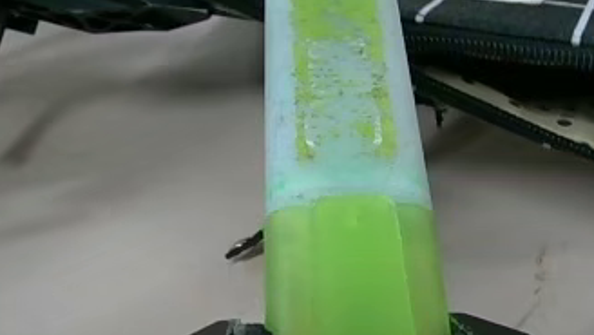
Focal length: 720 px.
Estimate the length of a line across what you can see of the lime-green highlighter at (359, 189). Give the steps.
Real span ≈ 2.3 cm
Edges: (266, 195), (425, 186)
Span in pixels = sqrt((425 - 266)^2 + (195 - 186)^2) = 159 px
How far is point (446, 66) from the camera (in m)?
0.198
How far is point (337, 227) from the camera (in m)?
0.098
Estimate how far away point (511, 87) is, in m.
0.197
